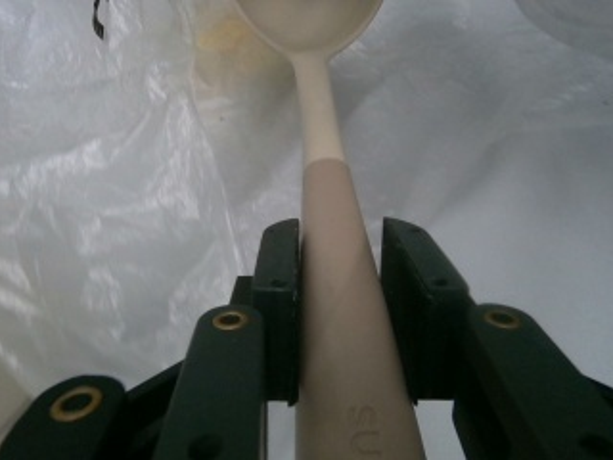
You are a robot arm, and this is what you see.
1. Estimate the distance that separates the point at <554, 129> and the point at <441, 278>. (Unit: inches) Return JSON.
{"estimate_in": 8.6}
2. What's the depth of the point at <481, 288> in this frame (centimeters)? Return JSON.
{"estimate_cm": 19.5}
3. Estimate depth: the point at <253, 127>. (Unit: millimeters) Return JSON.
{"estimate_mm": 236}
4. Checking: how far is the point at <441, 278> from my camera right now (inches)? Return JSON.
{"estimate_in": 3.0}
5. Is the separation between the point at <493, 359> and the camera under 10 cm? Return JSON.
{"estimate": true}
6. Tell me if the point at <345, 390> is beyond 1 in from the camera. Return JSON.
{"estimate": true}
